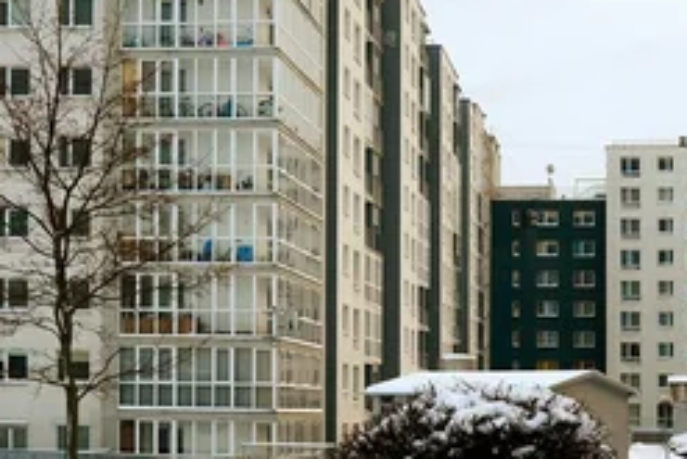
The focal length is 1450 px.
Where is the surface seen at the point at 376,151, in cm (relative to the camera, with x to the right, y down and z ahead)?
(159, -367, 6888)

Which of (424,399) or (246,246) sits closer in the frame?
(424,399)

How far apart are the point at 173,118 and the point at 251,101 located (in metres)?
2.87

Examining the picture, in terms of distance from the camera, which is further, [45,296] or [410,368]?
[410,368]

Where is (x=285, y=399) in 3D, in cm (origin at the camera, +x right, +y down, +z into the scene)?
(-206, 603, 5198)

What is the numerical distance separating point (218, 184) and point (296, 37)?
22.4ft

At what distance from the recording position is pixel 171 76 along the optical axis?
175 feet

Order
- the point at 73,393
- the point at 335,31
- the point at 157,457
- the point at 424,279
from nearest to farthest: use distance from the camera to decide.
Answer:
the point at 73,393
the point at 157,457
the point at 335,31
the point at 424,279

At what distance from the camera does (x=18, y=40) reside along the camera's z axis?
54.5m

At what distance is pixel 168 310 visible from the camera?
51.8m

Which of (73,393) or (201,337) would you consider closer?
(73,393)

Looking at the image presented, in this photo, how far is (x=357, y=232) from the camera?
212 ft

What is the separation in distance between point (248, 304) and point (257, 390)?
122 inches

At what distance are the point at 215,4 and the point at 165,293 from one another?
10600mm

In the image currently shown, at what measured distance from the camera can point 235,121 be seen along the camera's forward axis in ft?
172

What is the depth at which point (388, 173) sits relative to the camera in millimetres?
70113

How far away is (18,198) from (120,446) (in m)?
9.45

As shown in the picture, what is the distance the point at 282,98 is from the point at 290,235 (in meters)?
5.03

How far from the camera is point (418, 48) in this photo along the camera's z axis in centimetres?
7684

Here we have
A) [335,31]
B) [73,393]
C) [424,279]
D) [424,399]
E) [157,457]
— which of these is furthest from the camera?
[424,279]

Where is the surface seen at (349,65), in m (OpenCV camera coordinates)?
(0.27, -7.06, 63.14)

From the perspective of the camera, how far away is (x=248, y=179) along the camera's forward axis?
52354mm

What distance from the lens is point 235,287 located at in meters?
51.8
